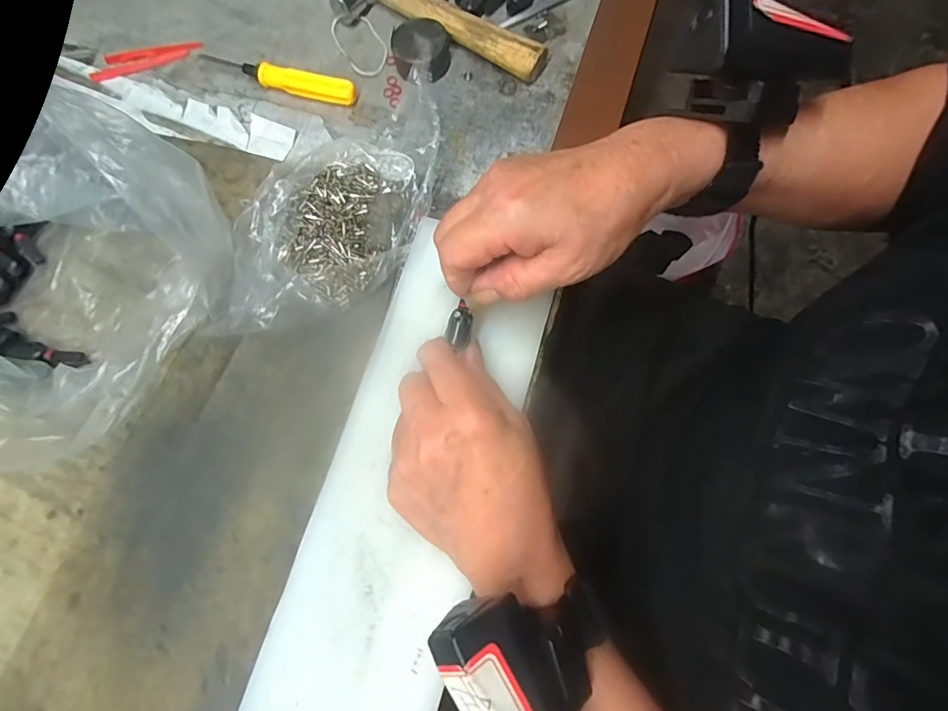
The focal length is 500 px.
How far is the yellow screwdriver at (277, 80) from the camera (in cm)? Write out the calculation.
Edges: (201, 58), (357, 90)
Actual size across the line of sight ≈ 11.2 cm
Apparent size = sqrt((357 - 201)^2 + (90 - 58)^2) = 159 px
Distance = focal length * actual size / apparent size = 500 * 11.2 / 159 = 35.2 cm
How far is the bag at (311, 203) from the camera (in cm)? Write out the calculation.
Edges: (427, 77), (213, 333)
Actual size across the line of sight ≈ 20.9 cm
Apparent size = sqrt((427 - 213)^2 + (333 - 77)^2) = 334 px
Distance = focal length * actual size / apparent size = 500 * 20.9 / 334 = 31.3 cm
